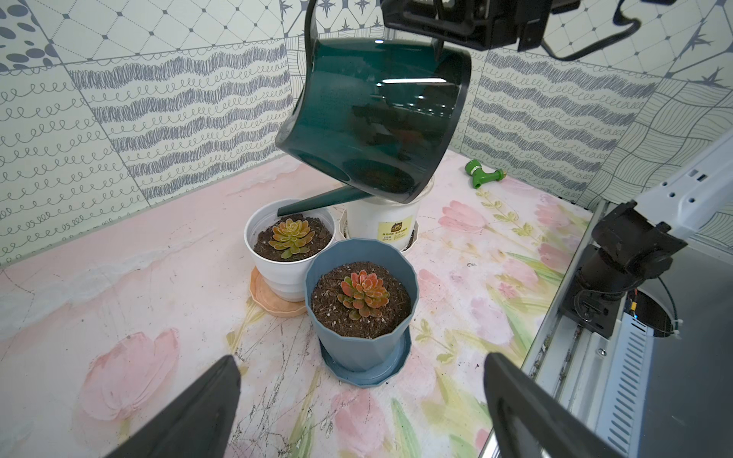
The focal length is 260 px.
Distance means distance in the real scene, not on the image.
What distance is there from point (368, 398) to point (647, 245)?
16.44 inches

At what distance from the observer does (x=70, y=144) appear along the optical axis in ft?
1.517

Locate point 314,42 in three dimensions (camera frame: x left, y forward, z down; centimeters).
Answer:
(4.0, 21.4, -14.1)

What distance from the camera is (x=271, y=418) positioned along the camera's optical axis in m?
0.316

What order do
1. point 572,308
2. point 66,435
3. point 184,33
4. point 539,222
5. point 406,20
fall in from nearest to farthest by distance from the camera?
point 406,20, point 66,435, point 572,308, point 184,33, point 539,222

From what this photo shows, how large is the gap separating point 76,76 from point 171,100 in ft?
0.438

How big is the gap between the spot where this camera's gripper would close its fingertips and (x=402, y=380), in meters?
0.301

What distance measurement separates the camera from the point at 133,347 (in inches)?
14.53

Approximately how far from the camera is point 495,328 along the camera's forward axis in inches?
16.08

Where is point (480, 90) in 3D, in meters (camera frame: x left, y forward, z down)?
(-0.347, 0.750, -0.362)

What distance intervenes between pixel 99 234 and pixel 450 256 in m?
0.702

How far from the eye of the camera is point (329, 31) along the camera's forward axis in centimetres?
71.6

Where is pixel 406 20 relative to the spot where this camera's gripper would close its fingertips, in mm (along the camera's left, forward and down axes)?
(-33, 98, -193)

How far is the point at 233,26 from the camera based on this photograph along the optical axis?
55.5 cm

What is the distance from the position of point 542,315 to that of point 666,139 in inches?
18.62

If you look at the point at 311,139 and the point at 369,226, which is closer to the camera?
the point at 311,139

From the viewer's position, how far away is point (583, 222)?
1.935 feet

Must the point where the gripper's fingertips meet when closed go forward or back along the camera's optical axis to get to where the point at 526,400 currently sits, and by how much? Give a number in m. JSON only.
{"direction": "back", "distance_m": 0.023}

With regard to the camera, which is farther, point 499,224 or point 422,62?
point 499,224

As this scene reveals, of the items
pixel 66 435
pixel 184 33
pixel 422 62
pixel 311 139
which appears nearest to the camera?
pixel 422 62

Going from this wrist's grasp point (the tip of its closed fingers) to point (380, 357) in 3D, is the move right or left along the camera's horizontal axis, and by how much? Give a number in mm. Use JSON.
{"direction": "right", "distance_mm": 21}

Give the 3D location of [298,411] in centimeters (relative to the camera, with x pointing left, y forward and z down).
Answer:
(7.9, 32.2, 22.1)

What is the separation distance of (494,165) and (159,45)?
88.4 cm

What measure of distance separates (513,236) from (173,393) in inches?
25.08

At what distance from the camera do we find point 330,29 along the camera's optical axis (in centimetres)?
71.5

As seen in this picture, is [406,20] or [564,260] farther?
[564,260]

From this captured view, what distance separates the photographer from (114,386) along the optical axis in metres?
0.334
